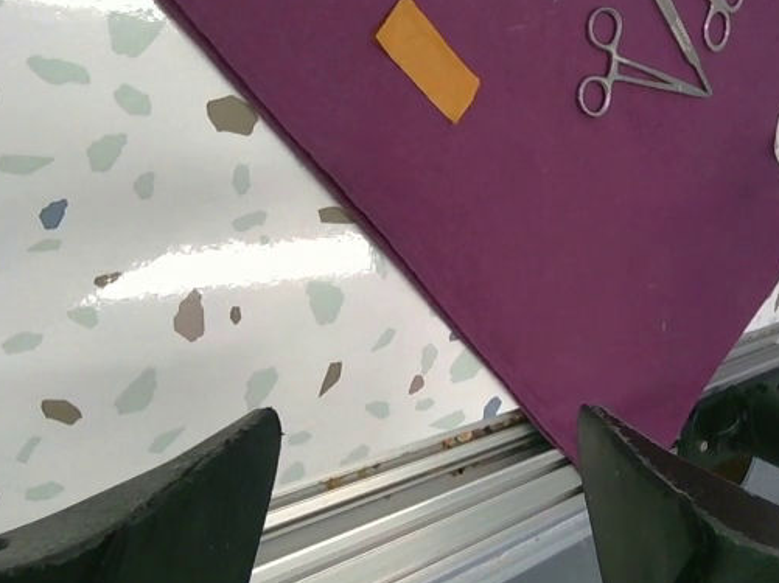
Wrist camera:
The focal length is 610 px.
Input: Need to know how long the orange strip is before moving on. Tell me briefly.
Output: The estimated length of the orange strip is 5.5cm.
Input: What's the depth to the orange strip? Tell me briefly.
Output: Seen from the camera, the orange strip lies at a depth of 26.1cm.
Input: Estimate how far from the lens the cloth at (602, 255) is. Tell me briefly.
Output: From the viewpoint of this photo, the cloth at (602, 255) is 38.2cm away.
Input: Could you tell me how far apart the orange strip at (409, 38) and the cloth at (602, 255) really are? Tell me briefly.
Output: The orange strip at (409, 38) and the cloth at (602, 255) sit about 18.4cm from each other.
